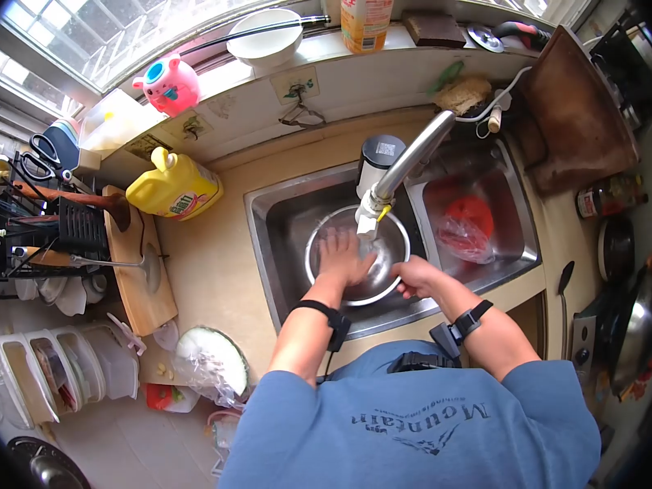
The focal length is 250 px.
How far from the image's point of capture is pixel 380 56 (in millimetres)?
328

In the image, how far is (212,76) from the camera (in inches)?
12.58

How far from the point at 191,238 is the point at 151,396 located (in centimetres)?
67.9

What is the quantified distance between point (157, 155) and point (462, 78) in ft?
1.972

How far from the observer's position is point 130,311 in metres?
0.360

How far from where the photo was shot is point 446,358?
34.6cm

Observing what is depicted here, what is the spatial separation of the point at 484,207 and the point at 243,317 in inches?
27.97

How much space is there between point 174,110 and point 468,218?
0.738m

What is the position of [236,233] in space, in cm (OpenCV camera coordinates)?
(-21.1, -2.5, 56.7)

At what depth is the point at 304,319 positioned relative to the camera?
1.199 ft

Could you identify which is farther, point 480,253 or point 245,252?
point 480,253

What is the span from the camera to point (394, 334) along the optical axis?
1.710ft

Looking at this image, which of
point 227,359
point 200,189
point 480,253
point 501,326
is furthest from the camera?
point 480,253

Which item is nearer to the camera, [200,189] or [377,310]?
[200,189]

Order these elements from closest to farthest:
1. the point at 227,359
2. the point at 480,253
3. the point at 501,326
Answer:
the point at 501,326
the point at 227,359
the point at 480,253

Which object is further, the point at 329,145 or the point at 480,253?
the point at 480,253

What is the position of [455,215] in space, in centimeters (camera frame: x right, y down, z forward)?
(36.2, -7.7, 62.8)

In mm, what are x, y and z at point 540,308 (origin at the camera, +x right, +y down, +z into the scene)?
(665, 213, 544)

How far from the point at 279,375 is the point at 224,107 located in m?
0.434

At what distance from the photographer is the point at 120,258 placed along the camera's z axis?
372 millimetres

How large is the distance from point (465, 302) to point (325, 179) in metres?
0.410

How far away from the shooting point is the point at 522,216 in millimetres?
541

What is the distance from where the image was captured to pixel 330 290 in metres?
0.440
